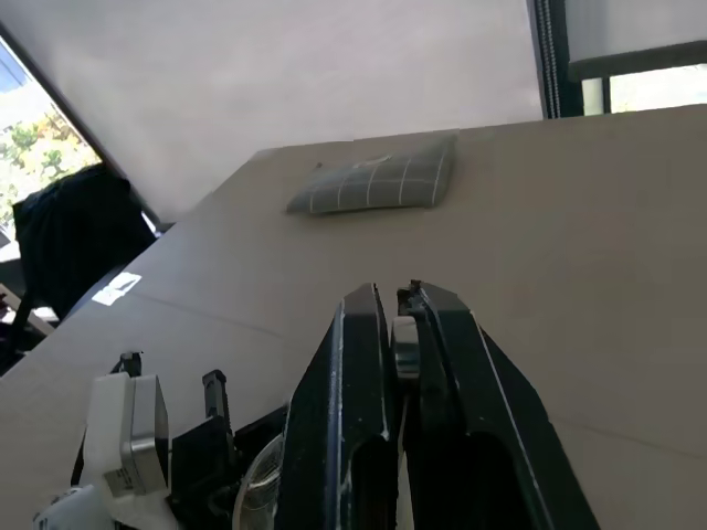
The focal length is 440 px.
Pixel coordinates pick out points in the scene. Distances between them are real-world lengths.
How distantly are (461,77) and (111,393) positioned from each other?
73.5cm

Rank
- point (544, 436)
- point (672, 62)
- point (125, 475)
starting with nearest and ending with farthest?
point (544, 436) < point (125, 475) < point (672, 62)

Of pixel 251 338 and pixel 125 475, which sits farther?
pixel 251 338

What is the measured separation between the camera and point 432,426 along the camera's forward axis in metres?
0.06

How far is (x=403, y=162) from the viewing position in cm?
54.4

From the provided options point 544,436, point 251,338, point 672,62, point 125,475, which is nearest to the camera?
point 544,436

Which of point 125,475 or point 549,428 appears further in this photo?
point 125,475

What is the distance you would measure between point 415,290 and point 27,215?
137.3 cm

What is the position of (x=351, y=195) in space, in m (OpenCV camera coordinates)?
(0.004, -0.087, 0.563)

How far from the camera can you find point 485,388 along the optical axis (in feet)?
0.21

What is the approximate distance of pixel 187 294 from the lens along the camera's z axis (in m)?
0.58

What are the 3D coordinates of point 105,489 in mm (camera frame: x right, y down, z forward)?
(-106, 98, 188)

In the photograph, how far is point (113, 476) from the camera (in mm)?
187

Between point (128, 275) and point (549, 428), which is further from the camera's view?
point (128, 275)

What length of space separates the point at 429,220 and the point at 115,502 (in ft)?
1.27

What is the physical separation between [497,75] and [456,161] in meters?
0.27

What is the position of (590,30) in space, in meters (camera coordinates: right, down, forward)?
(0.345, -0.334, 0.618)

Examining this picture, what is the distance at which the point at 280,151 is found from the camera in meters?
0.84

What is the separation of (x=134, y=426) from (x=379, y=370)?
0.18 metres

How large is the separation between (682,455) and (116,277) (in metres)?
0.75

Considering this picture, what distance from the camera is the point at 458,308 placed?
0.259 feet

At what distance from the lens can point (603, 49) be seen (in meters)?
0.62

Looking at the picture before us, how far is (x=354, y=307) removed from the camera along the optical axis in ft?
0.26
